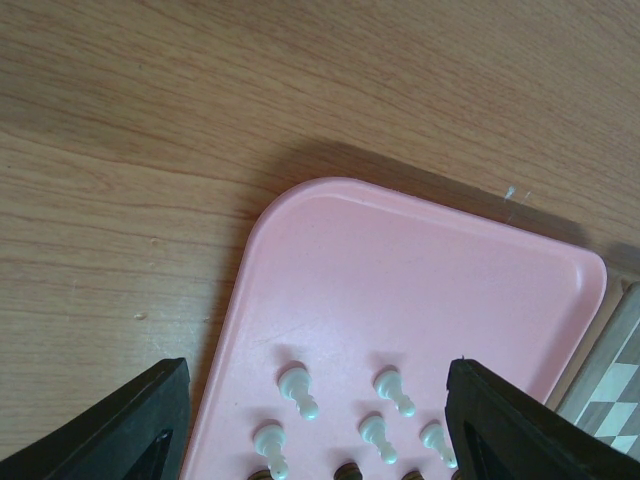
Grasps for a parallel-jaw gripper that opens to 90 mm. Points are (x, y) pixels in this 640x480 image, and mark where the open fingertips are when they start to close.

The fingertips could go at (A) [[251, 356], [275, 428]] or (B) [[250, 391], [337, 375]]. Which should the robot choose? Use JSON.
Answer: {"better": "B", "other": "slips"}

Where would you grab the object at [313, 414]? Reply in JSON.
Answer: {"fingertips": [[292, 339], [300, 423]]}

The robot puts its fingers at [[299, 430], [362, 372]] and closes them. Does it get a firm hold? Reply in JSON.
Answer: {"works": false, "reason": "misses"}

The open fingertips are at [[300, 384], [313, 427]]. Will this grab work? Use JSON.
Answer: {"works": false, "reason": "misses"}

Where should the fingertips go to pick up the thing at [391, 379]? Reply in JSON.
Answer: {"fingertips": [[386, 364], [392, 406]]}

